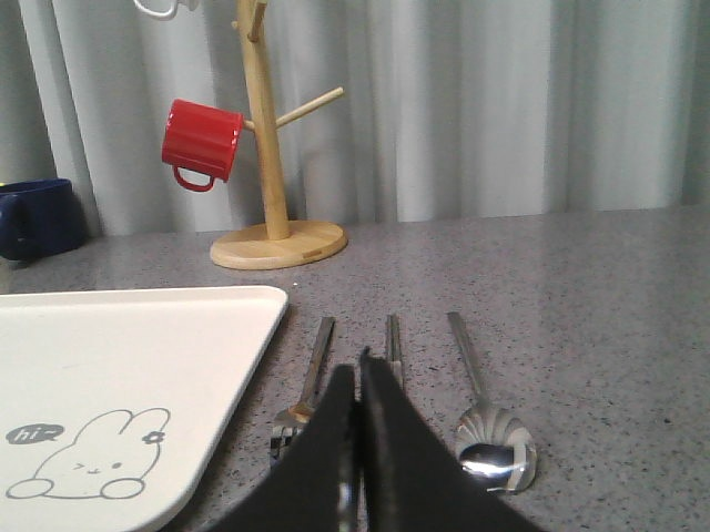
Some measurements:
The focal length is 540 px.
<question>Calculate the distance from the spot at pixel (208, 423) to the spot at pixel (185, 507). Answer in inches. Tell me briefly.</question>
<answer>Around 2.3 inches.</answer>
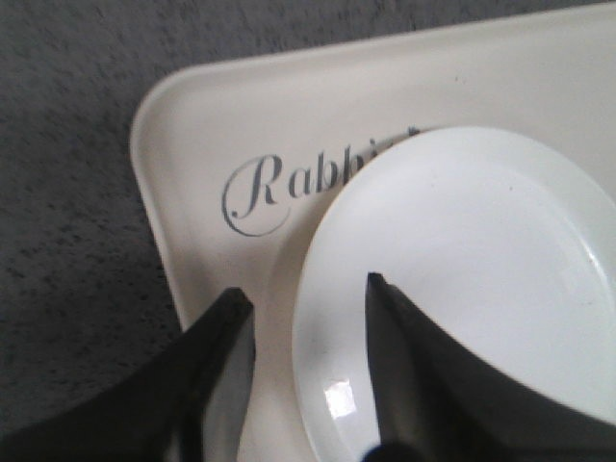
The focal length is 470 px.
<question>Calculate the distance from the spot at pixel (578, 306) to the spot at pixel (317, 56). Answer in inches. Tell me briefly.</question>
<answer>Around 6.9 inches.</answer>
